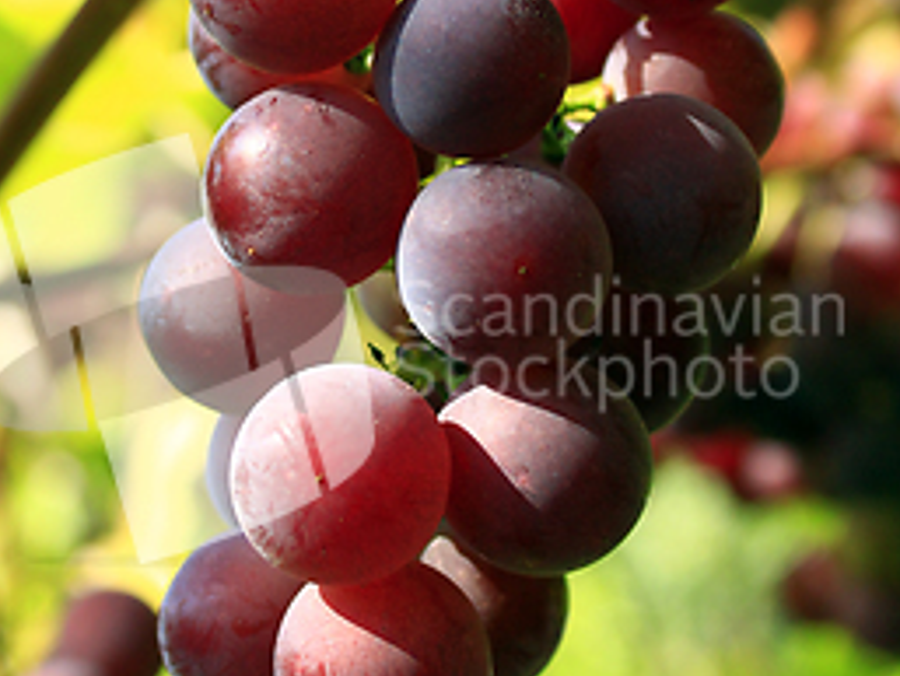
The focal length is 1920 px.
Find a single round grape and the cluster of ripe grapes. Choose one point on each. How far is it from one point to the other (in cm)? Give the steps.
Single round grape: pixel (341, 474), depth ≈ 16.1 cm
Cluster of ripe grapes: pixel (439, 201), depth ≈ 16.5 cm
Gap across the image ≈ 2.5 cm
Depth gap = 16.5 − 16.1 = 0.4 cm
Straight-line distance = √(gap across the image² + depth gap²) = √(2.5² + 0.4²) = 2.5 cm
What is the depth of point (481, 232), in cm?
16.2
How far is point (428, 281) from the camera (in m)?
0.164
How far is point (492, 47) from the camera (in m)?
0.162
